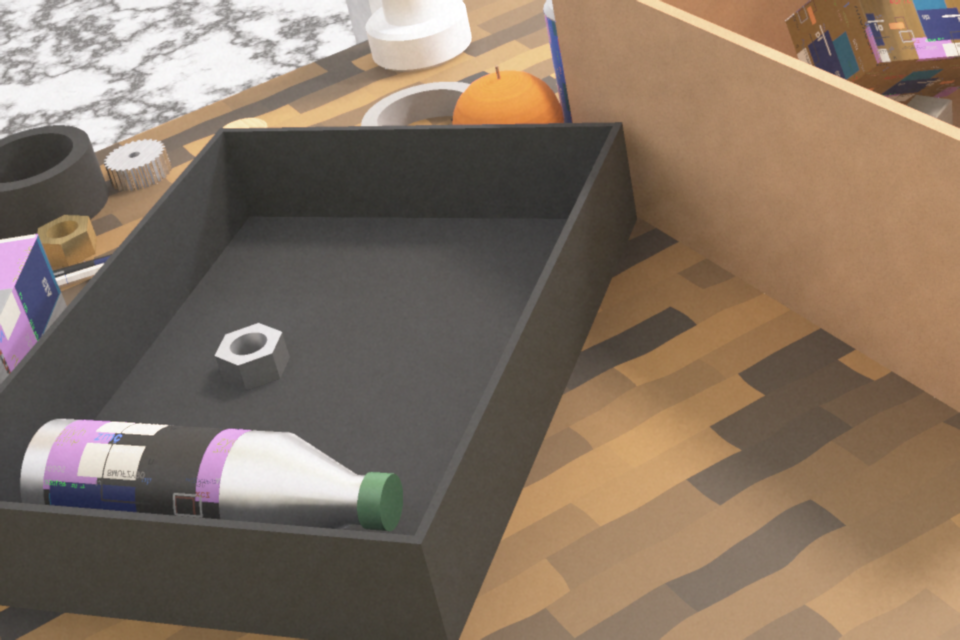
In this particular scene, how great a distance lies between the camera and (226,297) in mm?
1101

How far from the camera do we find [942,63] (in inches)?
41.86

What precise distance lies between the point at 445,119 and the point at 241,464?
1.633 ft

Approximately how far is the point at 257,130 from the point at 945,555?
582 mm

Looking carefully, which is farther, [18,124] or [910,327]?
[18,124]

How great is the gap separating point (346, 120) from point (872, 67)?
1.469 feet

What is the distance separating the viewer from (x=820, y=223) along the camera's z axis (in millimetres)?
904

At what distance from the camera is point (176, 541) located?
80.2 cm

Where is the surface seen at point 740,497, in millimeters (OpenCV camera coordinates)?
(137, 93, 844)

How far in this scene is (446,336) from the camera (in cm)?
101.2

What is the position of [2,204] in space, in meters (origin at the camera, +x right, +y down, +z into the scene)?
(-0.359, -0.087, 1.205)

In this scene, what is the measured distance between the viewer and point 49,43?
3593 millimetres

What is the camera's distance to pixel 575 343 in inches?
38.03

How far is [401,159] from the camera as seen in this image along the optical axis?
1115 mm

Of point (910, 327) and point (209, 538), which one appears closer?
point (209, 538)

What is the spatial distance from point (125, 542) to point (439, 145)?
397 mm

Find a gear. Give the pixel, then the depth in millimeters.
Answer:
[137,165], 1257 millimeters

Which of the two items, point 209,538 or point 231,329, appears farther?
point 231,329

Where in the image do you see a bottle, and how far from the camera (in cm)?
(203, 475), 84.1 cm
